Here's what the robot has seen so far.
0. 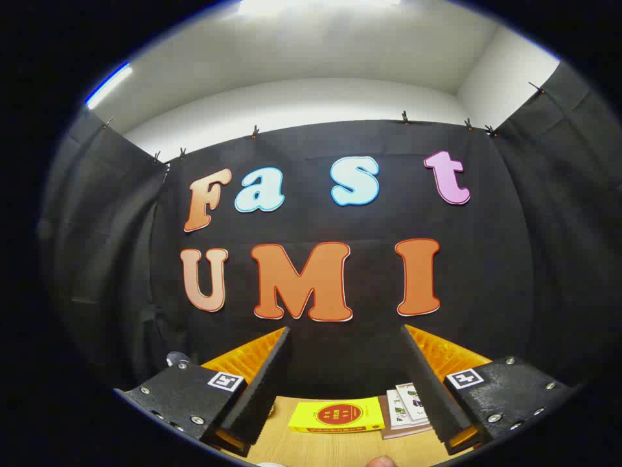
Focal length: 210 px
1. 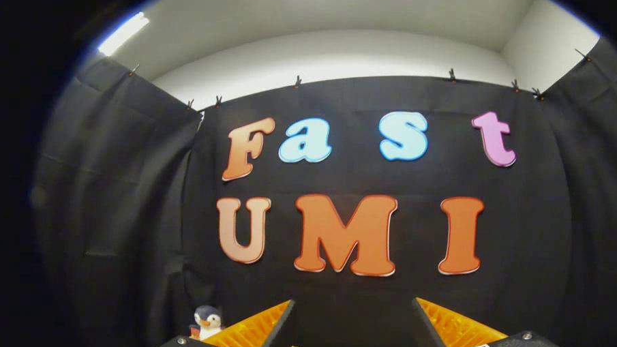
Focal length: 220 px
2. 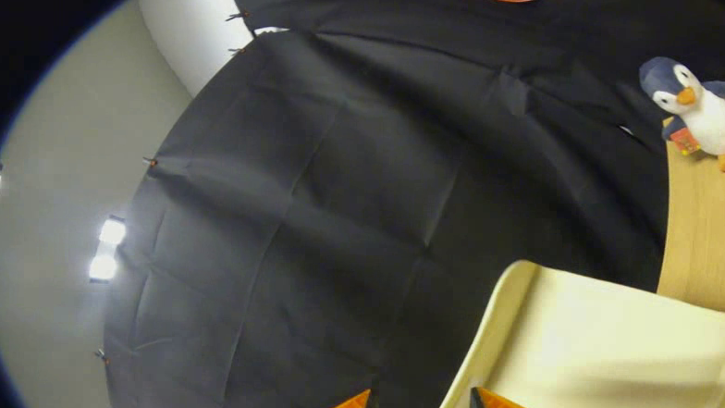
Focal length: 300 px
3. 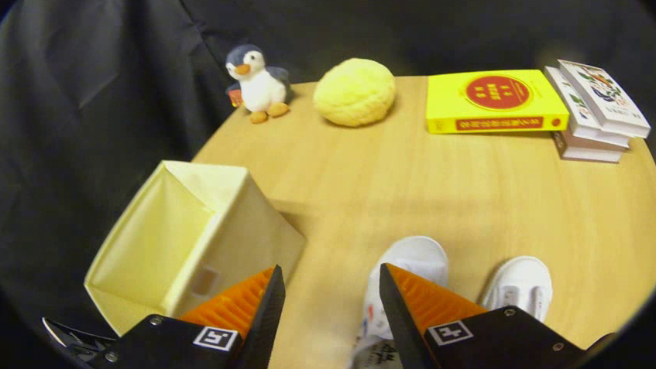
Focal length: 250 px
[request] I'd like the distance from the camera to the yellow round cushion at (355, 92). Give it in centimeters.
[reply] 41.0
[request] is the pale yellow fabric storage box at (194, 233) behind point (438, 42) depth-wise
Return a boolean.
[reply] False
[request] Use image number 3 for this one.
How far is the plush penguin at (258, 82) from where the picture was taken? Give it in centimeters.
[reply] 53.6
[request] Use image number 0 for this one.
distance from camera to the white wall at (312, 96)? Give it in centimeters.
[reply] 122.8
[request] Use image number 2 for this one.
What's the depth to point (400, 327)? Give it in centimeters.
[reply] 63.7
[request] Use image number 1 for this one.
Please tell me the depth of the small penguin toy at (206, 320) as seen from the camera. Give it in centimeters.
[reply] 51.4
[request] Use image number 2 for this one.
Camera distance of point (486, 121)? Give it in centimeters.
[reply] 76.6
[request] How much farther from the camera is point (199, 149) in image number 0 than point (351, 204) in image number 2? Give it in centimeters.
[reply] 42.3
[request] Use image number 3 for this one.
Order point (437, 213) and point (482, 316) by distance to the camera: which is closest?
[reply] point (482, 316)
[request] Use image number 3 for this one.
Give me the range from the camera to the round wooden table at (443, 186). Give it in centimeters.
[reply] 34.7
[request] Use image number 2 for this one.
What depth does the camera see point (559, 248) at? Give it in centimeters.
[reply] 68.6
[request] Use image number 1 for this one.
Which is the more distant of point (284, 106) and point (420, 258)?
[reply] point (284, 106)
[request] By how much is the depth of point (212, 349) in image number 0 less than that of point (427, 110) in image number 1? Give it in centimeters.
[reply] 12.0
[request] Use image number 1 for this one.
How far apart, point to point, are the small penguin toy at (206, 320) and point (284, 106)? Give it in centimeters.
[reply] 113.1
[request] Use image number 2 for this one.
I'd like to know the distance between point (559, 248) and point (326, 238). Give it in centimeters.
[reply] 61.4
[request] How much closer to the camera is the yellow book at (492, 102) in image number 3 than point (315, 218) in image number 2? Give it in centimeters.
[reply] 38.3
